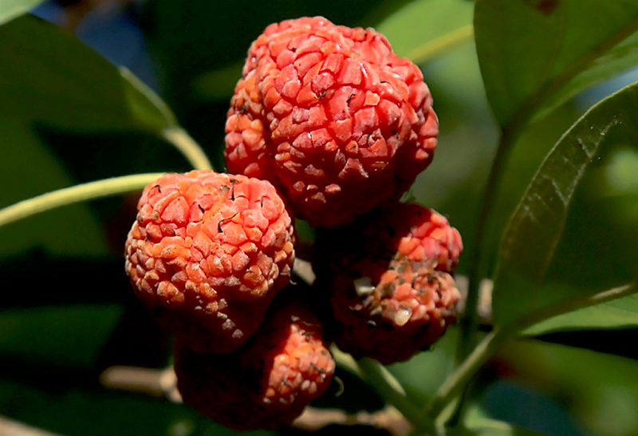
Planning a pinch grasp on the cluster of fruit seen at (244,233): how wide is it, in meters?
0.038 m
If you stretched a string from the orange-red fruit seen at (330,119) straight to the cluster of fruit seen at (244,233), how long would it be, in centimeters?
1.6 cm
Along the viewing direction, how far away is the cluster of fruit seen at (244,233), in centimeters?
15.1 cm
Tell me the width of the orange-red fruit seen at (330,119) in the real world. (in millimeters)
24 mm
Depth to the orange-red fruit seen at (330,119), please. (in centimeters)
15.3 cm
